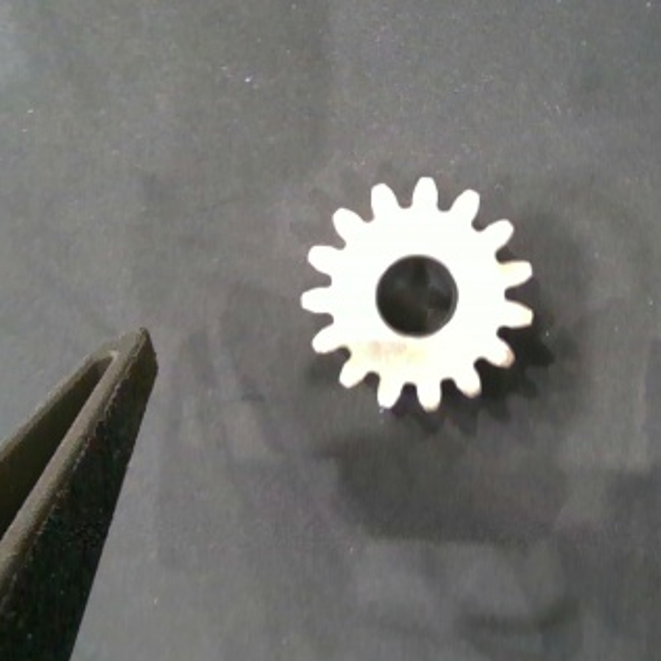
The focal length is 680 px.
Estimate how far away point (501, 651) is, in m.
0.160
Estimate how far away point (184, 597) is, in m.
0.162
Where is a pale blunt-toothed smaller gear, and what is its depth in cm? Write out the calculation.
Pixel: (418, 230)
Opposite edges: (333, 317), (528, 264)
Size in the image = sqrt((528 - 333)**2 + (317 - 264)**2) = 202 px
True size ~ 3.7 cm
Depth = focal length * true size / size in the image = 680 * 3.7 / 202 = 12.5 cm
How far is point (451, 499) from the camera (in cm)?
15.6
